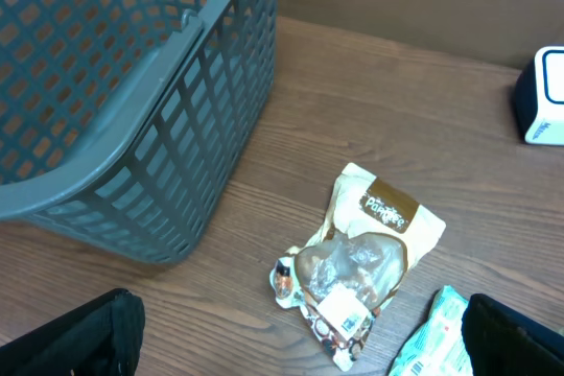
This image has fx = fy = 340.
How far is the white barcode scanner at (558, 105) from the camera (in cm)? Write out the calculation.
Physical size ≈ 14.2 cm
Edge pixels: (558, 46), (558, 144)
Size in the image = 144 - 46 = 98 px
Depth = focal length · physical size / size in the image = 340 · 14.2 / 98 = 49.3 cm
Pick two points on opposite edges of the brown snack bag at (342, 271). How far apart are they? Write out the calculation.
Physical size ≈ 20.6 cm
Edge pixels: (308, 322), (398, 191)
Size in the image = √((398 - 308)² + (322 - 191)²) = 159 px
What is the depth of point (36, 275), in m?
0.434
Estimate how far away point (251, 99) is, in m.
0.443
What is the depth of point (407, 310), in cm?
40.7
